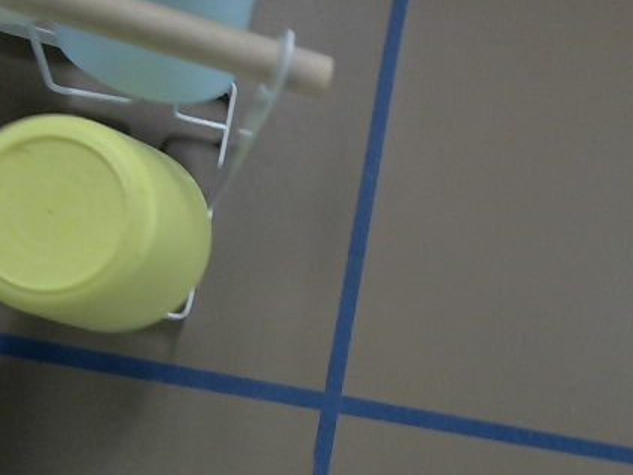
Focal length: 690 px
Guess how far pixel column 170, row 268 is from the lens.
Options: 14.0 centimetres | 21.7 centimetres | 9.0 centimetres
21.7 centimetres
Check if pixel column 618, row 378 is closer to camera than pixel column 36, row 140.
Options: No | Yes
No
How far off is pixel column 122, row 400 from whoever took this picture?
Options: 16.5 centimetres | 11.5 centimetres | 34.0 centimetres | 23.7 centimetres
34.0 centimetres
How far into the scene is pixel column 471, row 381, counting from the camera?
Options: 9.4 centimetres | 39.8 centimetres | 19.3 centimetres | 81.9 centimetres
39.8 centimetres
